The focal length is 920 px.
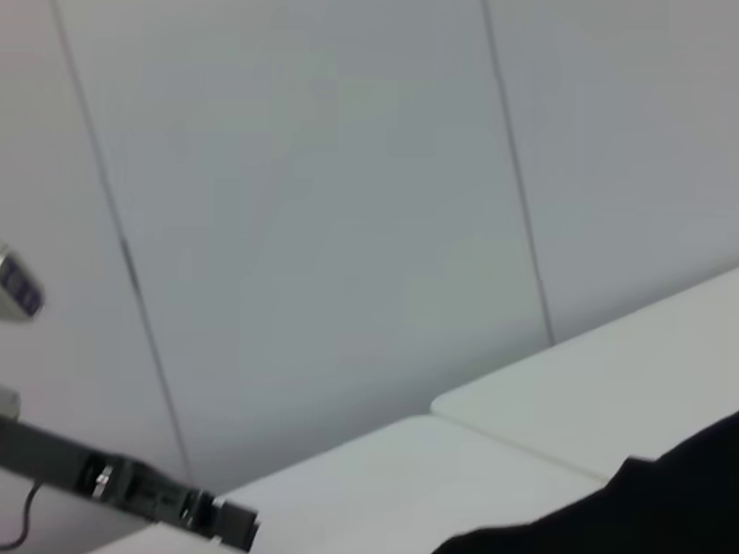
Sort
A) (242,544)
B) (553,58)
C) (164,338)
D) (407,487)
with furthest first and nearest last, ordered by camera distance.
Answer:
(553,58) > (164,338) > (407,487) > (242,544)

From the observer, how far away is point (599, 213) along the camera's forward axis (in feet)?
3.264

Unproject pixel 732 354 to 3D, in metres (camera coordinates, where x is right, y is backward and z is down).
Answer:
(0.315, -0.821, 0.067)

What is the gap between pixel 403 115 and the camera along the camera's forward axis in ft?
2.920

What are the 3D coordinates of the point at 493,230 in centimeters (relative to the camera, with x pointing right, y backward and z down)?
(12.6, -94.6, -4.8)

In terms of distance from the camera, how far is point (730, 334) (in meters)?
0.868

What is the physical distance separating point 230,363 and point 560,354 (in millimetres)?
325

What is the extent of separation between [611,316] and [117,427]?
53.1 cm

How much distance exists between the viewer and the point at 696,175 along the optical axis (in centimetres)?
104.0

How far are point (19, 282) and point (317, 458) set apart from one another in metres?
0.349

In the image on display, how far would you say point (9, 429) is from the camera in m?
0.495

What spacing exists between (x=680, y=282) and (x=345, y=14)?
1.596ft

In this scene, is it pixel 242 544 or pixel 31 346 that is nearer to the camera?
pixel 242 544

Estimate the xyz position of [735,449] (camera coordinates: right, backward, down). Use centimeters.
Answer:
(25.0, -64.8, 11.8)

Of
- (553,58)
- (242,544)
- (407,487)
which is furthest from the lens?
(553,58)

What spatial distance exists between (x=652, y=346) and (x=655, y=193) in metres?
0.212

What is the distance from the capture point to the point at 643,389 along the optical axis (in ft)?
2.602

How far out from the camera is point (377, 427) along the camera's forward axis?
3.007ft

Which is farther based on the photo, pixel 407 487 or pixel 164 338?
pixel 164 338

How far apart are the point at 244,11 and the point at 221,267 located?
22.9 cm

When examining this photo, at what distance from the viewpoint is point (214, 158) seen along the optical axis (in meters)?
0.824

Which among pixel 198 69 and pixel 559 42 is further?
pixel 559 42

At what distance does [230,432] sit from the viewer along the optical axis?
863mm
